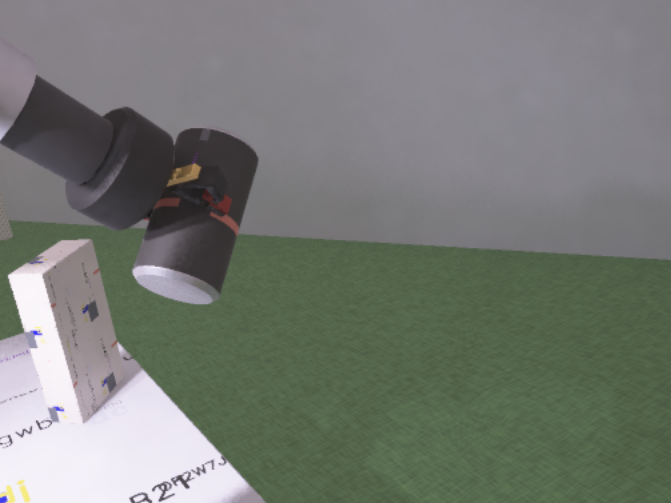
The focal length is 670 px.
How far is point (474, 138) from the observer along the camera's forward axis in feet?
9.082

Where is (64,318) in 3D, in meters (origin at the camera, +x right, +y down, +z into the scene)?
(-0.262, 0.064, 0.626)

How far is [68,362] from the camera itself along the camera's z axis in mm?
630

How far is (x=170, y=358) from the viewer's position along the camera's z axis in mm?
2234

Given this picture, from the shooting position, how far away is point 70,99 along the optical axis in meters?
0.413

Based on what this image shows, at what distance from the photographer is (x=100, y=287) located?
69.3cm

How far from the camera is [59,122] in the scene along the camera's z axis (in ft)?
1.313

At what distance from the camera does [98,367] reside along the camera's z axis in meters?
0.681

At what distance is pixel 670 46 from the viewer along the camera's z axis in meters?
2.397

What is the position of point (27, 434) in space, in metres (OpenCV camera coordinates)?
(-0.309, 0.184, 0.641)

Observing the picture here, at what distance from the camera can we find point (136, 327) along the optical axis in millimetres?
2487
